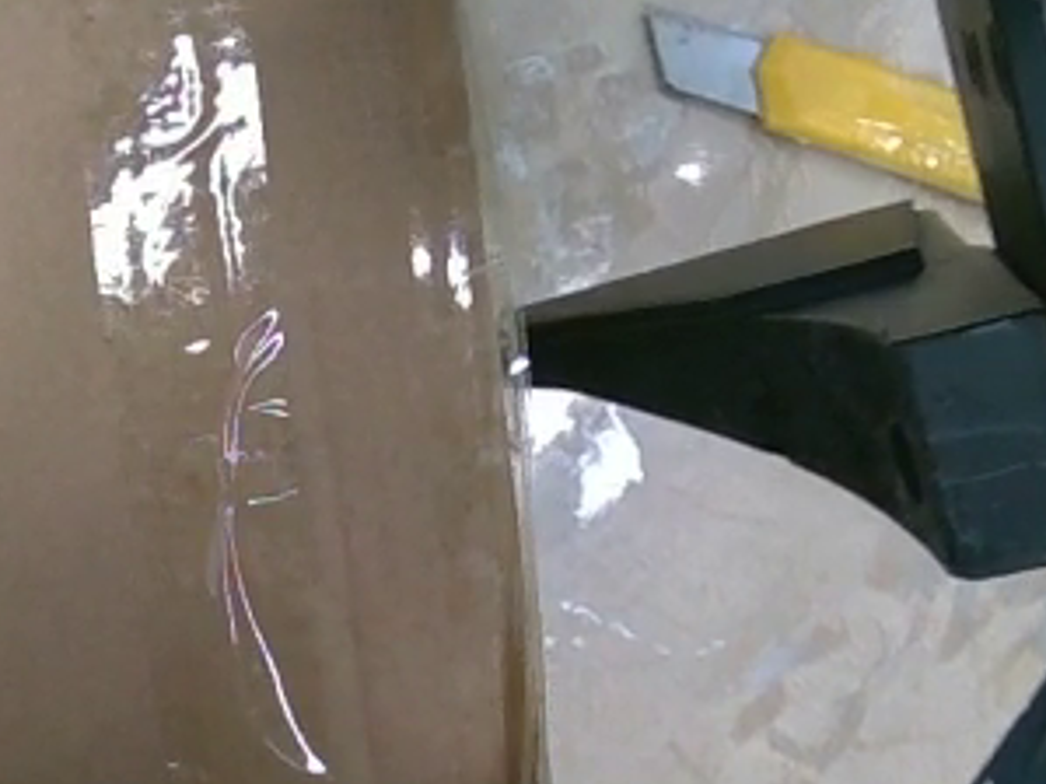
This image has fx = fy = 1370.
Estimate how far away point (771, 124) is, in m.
0.339
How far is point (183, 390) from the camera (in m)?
0.135
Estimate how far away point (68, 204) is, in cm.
13.2
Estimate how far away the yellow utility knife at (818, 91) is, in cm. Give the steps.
Real span ≈ 2.4 cm
Edges: (802, 142), (833, 50)
Apparent span = √((833 − 802)² + (142 − 50)²) = 97 px
Depth = focal length × real span ÷ apparent span = 1370 × 2.4 ÷ 97 = 33.9 cm
